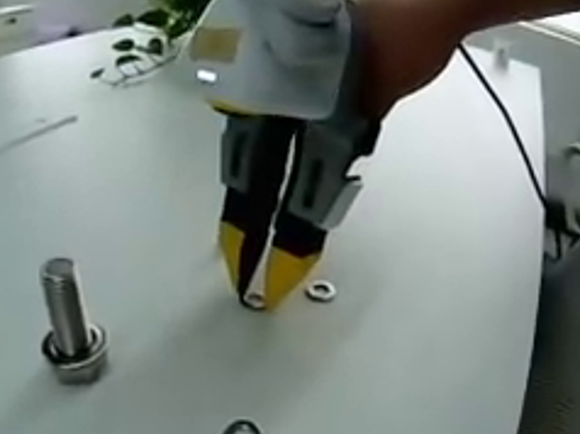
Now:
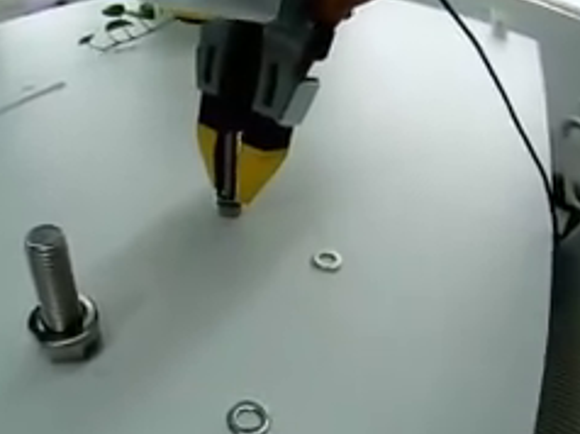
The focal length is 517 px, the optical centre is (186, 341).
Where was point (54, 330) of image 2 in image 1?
[66, 354]
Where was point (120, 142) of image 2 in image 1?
[129, 176]
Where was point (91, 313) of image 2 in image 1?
[100, 338]
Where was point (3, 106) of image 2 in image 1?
[17, 137]
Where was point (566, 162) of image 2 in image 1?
[565, 187]
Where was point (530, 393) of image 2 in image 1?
[514, 414]
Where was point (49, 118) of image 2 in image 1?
[61, 151]
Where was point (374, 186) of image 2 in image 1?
[370, 219]
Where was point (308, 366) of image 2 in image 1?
[301, 390]
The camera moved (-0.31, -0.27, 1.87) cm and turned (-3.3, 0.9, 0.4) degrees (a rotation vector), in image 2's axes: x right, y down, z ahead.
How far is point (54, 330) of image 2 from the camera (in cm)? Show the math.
In image 1: (66, 354)
Lens distortion: small
Corrected for the turn = (66, 354) rotated by (3.3, -0.9, -0.4) degrees = (57, 325)
Disparity in y = 325 - 330 = -5 px, too small to triangulate
Depth by eye ≈ 24.1 cm
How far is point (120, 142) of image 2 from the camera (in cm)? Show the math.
In image 1: (129, 176)
Lens distortion: too large to triangulate
Depth by eye ≈ 44.1 cm
